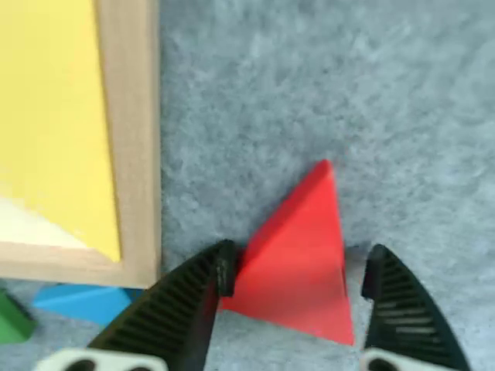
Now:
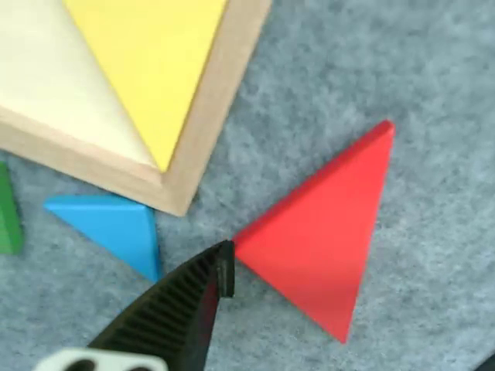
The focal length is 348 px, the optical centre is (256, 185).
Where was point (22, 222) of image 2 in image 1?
[27, 309]
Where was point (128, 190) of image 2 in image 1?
[96, 280]
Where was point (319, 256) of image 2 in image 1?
[299, 290]
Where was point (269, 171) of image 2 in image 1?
[224, 226]
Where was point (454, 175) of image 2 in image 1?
[420, 185]
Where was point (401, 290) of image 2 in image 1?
hidden
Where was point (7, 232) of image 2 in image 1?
[14, 328]
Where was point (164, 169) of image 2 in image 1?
[117, 259]
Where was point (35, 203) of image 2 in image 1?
[30, 295]
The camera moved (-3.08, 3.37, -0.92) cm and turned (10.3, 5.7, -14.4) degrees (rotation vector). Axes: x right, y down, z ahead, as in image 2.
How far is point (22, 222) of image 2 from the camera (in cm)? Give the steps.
Match in image 1: (27, 309)
Lens distortion: small
Corrected for the turn = (27, 309) rotated by (-10.3, -5.7, 14.4) degrees = (-83, 320)
Parallax in x = -83 − 22 = -105 px
Pixels from centre = -83 − 256 = -339 px
Depth = (focal length × move right − pixels from centre × move ahead) ÷ parallax = (348 × (-3.08) − (-339) × (-0.92)) ÷ (-105) = (-1071.84 − 311.88) ÷ (-105) = -1383.72 ÷ (-105) = 13.2 cm
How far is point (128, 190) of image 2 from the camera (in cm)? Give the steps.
Match in image 1: (96, 280)
Lens distortion: small
Corrected for the turn = (96, 280) rotated by (-10.3, -5.7, 14.4) degrees = (11, 305)
Parallax in x = 11 − 128 = -117 px
Pixels from centre = 11 − 256 = -245 px
Depth = (focal length × move right − pixels from centre × move ahead) ÷ parallax = (348 × (-3.08) − (-245) × (-0.92)) ÷ (-117) = (-1071.84 − 225.4) ÷ (-117) = -1297.24 ÷ (-117) = 11.1 cm
